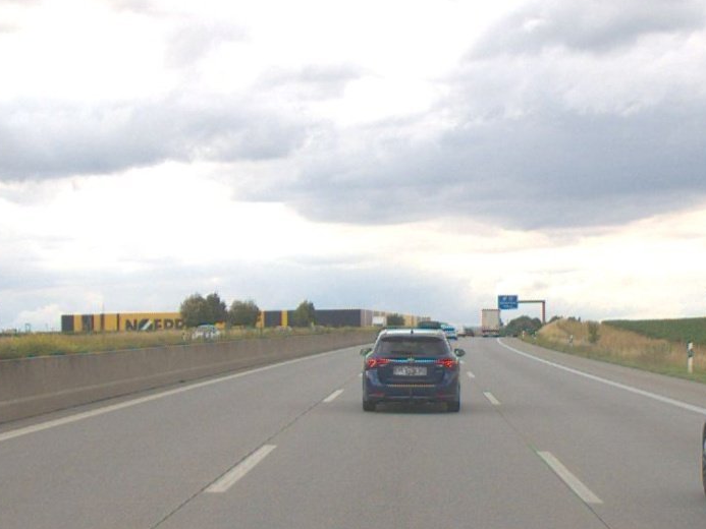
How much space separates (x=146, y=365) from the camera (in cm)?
3876

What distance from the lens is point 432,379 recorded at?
27.5 meters

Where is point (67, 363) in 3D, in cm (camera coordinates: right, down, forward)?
(-519, 174, 3035)

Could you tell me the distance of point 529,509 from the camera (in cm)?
1390

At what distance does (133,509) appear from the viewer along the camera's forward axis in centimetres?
1368

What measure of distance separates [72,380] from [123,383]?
4832mm

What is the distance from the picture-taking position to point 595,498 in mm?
14608

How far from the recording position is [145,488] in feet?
50.2

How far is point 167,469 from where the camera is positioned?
17.4 meters

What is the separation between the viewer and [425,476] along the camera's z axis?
55.4 feet

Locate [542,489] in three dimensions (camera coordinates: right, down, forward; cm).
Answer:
(179, 204, 1549)

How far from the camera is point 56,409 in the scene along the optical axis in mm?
28891

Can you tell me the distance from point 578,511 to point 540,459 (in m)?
5.71

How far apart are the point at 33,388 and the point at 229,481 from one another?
39.5 ft

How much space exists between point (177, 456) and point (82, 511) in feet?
18.5

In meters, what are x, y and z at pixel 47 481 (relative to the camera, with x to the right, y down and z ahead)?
(-2.93, 2.00, 15.91)
